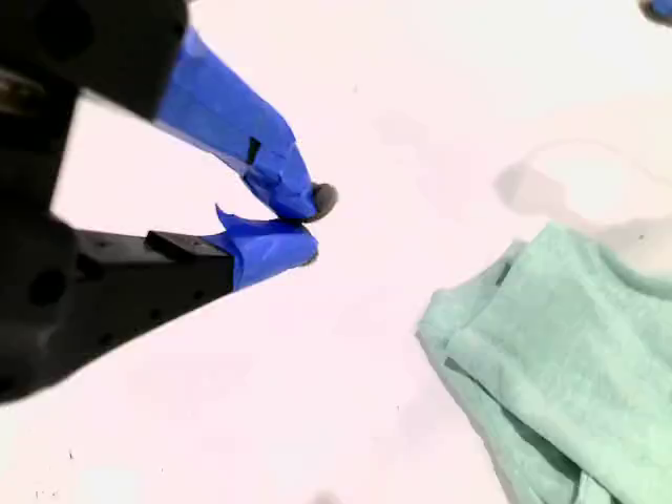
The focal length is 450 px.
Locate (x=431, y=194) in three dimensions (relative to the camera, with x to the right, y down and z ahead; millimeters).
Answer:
(50, -37, 316)

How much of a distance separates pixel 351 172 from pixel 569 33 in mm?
215

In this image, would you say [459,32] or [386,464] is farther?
[459,32]

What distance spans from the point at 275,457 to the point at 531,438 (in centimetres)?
12.9

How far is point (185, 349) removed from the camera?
31.0 cm

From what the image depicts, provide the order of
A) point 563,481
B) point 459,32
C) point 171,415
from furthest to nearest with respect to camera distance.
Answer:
1. point 459,32
2. point 171,415
3. point 563,481

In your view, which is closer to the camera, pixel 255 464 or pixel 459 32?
pixel 255 464

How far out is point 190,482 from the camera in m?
0.25

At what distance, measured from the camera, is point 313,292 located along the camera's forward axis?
0.984ft

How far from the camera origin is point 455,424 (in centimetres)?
22.3

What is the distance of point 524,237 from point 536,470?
133mm

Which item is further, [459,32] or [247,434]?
[459,32]

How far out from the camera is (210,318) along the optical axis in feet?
1.04

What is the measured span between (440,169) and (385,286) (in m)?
0.11

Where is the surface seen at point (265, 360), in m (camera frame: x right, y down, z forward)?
(-0.058, 0.080, 0.281)

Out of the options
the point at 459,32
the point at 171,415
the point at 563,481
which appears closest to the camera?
the point at 563,481

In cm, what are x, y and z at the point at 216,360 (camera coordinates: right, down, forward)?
(-9.2, 8.4, 29.4)

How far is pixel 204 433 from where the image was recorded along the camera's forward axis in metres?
0.27

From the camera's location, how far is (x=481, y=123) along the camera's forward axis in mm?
343

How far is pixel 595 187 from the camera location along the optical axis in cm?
27.3

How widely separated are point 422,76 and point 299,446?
338 mm

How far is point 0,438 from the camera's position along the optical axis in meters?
0.32

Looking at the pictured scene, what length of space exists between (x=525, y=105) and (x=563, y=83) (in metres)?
0.03
